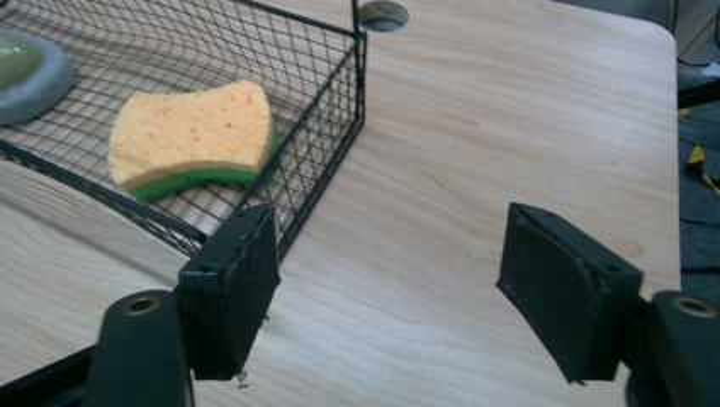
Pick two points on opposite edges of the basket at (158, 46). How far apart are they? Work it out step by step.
Physical size ≈ 25.1 cm
Opposite edges: (22, 125), (358, 130)
Size in the image = √((358 − 22)² + (130 − 125)²) = 336 px
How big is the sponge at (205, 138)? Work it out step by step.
Physical size ≈ 10.1 cm
Opposite edges: (109, 150), (274, 131)
Size in the image = √((274 − 109)² + (150 − 131)²) = 166 px
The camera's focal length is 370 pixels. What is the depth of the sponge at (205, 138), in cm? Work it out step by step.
Depth = focal length × physical size / size in the image = 370 × 10.1 / 166 = 22.5 cm
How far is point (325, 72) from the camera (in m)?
0.300
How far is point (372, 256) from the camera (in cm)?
21.9
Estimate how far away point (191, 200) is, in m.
0.238
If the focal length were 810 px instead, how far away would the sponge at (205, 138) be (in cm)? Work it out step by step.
Depth = focal length × physical size / size in the image = 810 × 10.1 / 166 = 49.3 cm
